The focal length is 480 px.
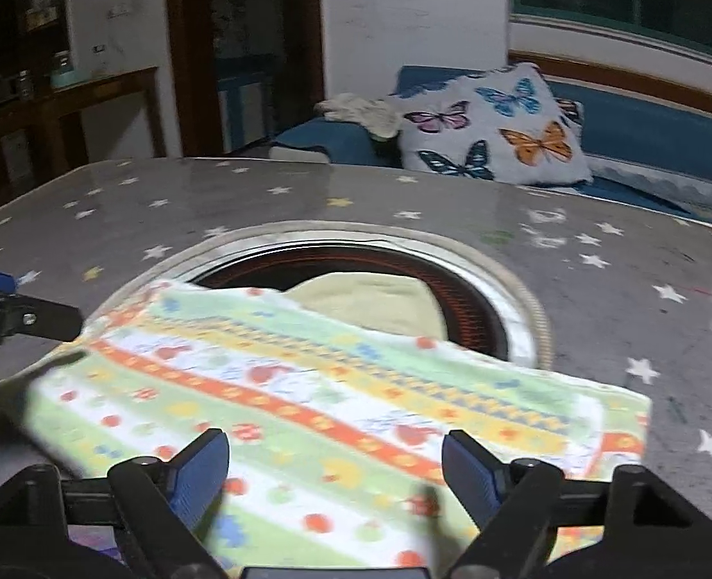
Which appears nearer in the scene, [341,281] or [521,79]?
[341,281]

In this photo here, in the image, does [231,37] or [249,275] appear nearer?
[249,275]

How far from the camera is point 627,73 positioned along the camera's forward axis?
5.607ft

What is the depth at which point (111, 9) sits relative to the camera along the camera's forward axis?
2.11m

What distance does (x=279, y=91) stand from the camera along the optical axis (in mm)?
3635

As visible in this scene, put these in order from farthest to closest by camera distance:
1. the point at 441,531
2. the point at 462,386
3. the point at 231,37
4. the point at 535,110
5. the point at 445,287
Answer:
the point at 231,37, the point at 535,110, the point at 445,287, the point at 462,386, the point at 441,531

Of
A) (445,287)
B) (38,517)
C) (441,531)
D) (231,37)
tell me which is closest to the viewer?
(38,517)

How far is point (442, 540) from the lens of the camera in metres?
0.15

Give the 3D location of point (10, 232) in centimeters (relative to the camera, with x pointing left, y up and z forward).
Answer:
(43.3, 8.1, 48.2)

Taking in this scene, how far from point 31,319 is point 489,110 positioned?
60.25 inches

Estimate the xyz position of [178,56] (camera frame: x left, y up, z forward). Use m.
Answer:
(0.916, 1.246, 2.179)

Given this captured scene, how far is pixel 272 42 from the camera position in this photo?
12.148 ft

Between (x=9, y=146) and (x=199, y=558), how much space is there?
4702 mm

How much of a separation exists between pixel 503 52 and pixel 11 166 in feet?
13.33

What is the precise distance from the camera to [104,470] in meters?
0.17

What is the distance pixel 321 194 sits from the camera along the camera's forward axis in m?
0.51

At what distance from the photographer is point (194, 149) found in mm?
2465

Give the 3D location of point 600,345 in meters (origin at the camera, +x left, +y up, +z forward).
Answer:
(-0.156, -0.033, 0.273)

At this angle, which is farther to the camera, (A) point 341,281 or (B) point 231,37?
(B) point 231,37

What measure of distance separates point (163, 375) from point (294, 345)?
0.07 meters

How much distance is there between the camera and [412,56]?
1.84 metres

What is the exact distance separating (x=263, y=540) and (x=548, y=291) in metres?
0.27

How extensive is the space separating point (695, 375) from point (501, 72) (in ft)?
5.17
